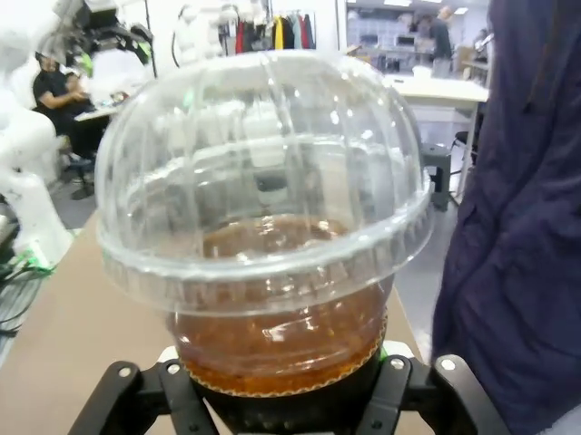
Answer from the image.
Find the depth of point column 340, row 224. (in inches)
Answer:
3.0 inches
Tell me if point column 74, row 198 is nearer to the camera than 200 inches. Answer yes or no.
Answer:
Yes
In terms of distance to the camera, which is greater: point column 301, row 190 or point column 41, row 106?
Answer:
Point column 41, row 106
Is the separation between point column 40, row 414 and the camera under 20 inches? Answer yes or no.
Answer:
Yes
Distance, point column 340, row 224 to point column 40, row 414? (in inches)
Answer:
17.5 inches
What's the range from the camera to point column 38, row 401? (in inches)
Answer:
11.3 inches
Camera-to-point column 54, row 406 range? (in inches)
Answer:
11.2 inches
